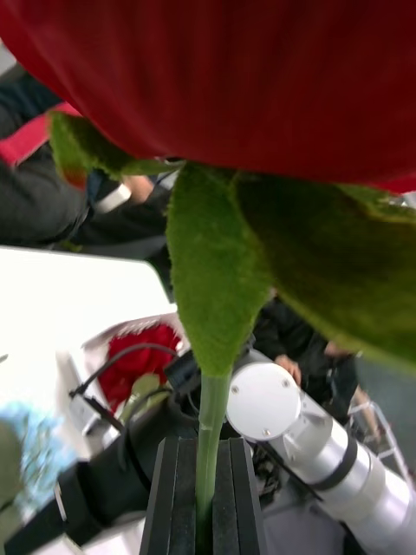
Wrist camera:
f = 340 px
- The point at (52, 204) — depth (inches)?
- 29.4 inches
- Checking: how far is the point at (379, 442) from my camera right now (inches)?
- 153.5 inches
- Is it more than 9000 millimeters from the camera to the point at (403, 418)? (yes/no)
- no
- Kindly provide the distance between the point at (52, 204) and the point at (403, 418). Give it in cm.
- 458.9 centimeters
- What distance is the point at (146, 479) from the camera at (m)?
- 0.290 meters
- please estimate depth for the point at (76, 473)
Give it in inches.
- 11.4 inches
